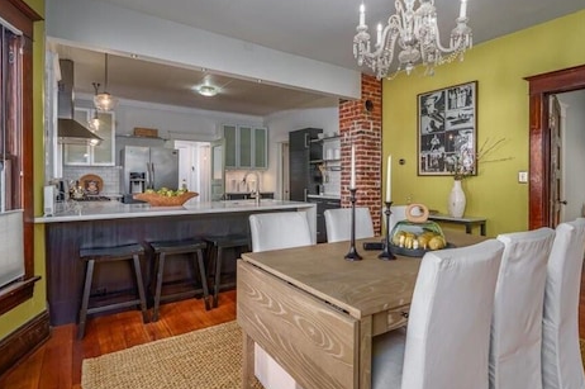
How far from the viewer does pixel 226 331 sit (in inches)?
99.0

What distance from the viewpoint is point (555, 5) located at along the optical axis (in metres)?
2.70

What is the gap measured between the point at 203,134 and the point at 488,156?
16.2 ft

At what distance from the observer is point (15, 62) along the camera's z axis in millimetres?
2120

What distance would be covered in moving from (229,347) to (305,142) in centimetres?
442

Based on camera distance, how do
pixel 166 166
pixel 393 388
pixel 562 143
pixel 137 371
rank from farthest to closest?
pixel 166 166 > pixel 562 143 > pixel 137 371 > pixel 393 388

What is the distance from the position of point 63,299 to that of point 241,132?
4.74 meters

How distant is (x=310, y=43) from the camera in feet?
11.6

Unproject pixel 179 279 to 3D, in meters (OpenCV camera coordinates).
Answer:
(-1.07, 0.79, 3.23)

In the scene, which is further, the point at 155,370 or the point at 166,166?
the point at 166,166

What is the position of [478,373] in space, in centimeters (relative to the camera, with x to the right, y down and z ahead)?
(62, 59, 117)

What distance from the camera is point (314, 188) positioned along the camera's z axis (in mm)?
6193

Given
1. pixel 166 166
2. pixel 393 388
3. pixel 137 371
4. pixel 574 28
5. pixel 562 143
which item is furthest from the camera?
pixel 166 166

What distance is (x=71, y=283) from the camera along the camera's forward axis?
272 centimetres

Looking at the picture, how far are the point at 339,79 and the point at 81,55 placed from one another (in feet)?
9.86

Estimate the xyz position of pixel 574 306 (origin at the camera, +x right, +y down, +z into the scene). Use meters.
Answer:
(1.37, 0.54, 1.67)

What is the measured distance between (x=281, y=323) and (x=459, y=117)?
10.8 ft

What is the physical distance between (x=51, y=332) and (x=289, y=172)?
15.6 ft

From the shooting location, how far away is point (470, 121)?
3.63 meters

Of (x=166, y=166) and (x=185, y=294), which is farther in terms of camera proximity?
(x=166, y=166)

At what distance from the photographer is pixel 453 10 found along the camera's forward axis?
2793 millimetres

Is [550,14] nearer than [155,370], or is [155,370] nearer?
[155,370]

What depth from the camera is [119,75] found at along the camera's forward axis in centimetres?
442
